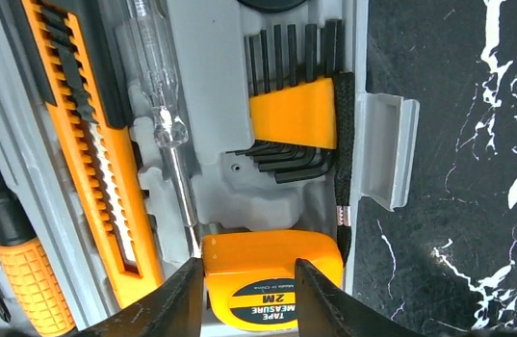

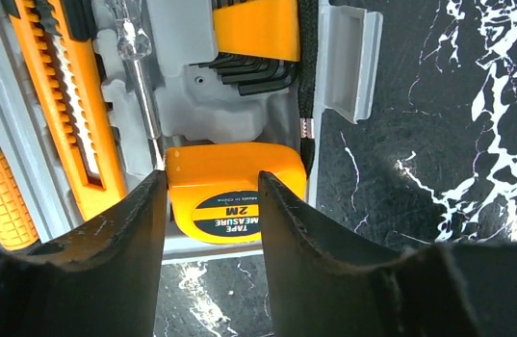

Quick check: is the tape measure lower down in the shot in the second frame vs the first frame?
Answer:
No.
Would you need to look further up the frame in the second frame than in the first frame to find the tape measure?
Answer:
Yes.
